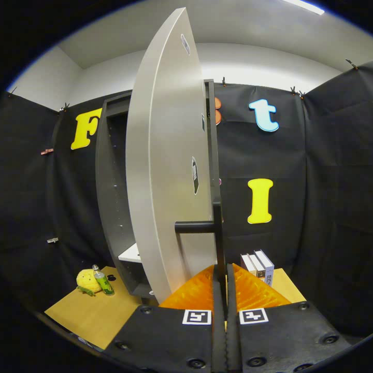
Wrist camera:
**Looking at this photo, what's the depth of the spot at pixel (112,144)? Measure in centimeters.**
Around 56.7 cm.

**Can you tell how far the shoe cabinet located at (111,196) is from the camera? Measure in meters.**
Around 0.552 m.

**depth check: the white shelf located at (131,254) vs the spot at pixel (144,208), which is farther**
The white shelf located at (131,254).

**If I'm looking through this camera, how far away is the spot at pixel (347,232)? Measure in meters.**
Around 0.541 m.

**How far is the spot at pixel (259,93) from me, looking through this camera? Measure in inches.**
Around 35.4 in.

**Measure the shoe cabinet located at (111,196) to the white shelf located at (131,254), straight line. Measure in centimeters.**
Around 23.4 cm.

